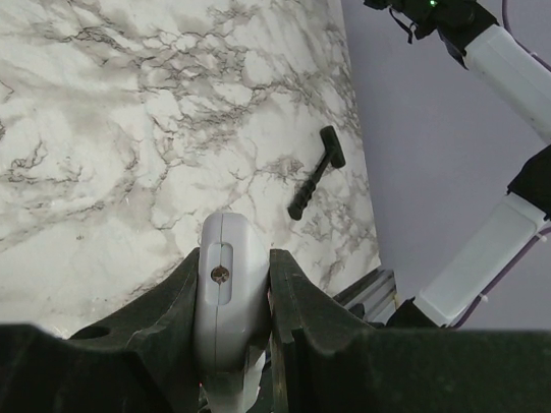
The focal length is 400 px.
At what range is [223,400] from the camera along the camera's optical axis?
0.12m

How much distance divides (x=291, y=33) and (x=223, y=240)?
1.899ft

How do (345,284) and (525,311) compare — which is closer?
(345,284)

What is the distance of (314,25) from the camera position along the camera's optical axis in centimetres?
70.3

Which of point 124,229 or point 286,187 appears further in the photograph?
point 286,187

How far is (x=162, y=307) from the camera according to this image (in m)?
0.09

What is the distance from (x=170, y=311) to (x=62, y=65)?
0.27m

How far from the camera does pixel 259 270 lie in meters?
0.11

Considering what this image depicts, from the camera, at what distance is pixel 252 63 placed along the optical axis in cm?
50.5

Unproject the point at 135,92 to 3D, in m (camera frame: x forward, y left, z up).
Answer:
(0.336, 0.119, 0.098)

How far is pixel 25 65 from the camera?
0.845 feet

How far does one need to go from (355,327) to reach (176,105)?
0.34m

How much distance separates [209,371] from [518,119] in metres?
0.80

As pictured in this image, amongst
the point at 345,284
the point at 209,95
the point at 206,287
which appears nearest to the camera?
the point at 206,287

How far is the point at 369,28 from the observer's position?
0.85 m

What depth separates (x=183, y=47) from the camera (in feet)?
1.30

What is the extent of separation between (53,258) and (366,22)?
0.81 m

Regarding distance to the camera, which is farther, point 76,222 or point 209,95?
point 209,95

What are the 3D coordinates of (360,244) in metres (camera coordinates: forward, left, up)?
(0.755, -0.158, -0.072)

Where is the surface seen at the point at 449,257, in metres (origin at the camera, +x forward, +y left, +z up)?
(0.809, -0.348, -0.103)

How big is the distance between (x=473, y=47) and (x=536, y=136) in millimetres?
271

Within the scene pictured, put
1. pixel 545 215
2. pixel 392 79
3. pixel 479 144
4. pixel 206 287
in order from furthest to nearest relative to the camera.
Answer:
1. pixel 392 79
2. pixel 479 144
3. pixel 545 215
4. pixel 206 287

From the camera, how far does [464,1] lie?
562 mm
